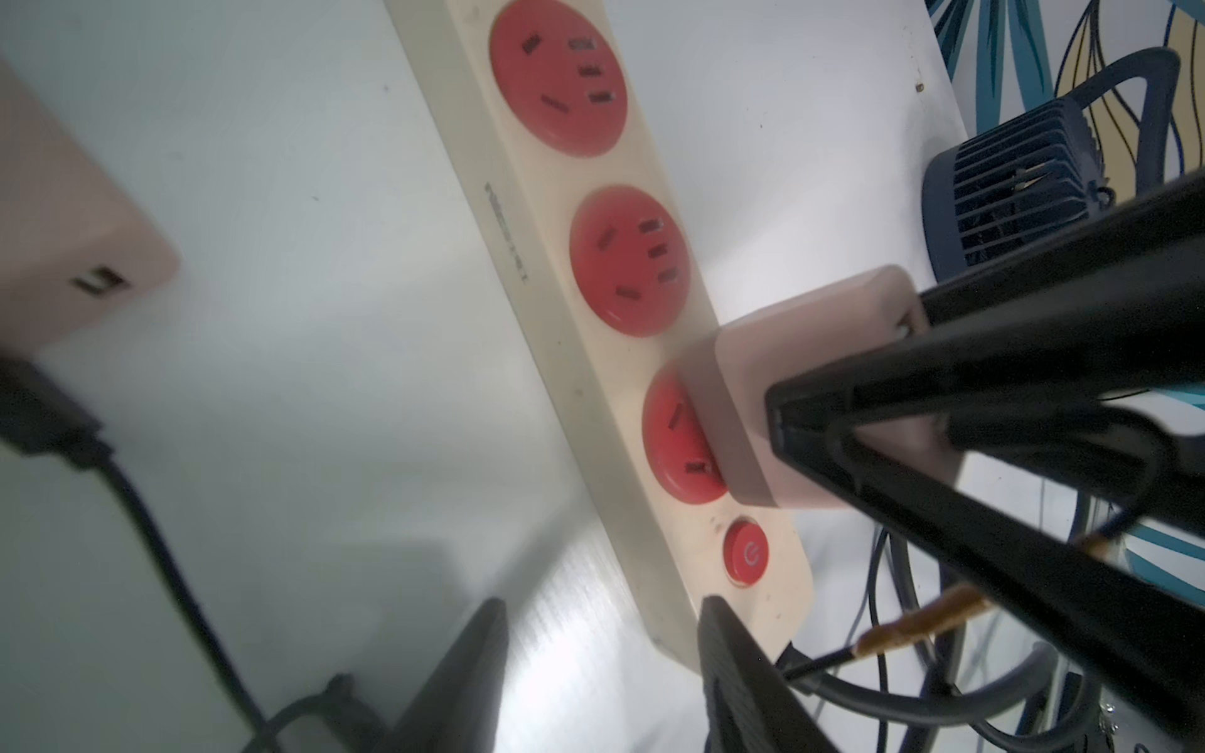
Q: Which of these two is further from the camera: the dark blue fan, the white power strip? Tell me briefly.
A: The more distant is the dark blue fan.
